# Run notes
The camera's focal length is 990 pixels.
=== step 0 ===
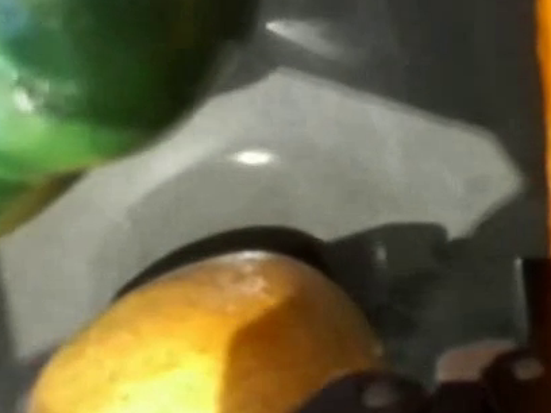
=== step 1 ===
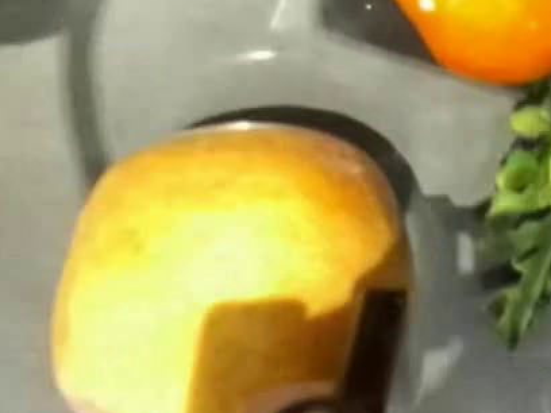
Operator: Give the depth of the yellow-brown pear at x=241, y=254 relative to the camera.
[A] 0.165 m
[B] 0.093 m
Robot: [A]
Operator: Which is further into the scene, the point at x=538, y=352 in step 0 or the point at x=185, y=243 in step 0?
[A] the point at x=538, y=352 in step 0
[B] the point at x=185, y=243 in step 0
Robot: [B]
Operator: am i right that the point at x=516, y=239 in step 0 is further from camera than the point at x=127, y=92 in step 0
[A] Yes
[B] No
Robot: [A]
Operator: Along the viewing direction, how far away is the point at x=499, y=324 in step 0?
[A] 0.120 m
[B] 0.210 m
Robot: [B]
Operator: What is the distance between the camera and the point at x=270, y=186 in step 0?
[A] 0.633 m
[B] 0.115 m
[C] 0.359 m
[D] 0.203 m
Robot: [D]
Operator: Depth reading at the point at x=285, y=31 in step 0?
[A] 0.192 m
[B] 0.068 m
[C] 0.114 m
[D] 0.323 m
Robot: [A]
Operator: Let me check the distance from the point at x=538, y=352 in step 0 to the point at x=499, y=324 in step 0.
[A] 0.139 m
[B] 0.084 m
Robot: [B]
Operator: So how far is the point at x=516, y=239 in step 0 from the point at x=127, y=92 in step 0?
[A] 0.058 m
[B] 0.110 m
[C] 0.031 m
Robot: [B]
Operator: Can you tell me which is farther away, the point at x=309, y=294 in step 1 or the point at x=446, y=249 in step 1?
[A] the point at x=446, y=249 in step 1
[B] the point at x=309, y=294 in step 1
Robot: [A]
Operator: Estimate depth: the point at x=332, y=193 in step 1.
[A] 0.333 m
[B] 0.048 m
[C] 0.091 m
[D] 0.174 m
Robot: [D]
